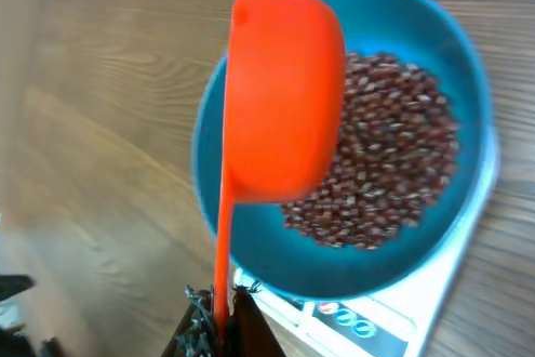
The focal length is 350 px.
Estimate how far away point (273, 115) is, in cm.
8.4
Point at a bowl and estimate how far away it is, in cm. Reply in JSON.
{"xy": [436, 31], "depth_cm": 15.9}
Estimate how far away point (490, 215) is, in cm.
21.3
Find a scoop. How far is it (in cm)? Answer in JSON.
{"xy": [284, 107], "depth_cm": 8.4}
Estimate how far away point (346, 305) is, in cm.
24.6
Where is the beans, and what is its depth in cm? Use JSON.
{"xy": [387, 150], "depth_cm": 20.6}
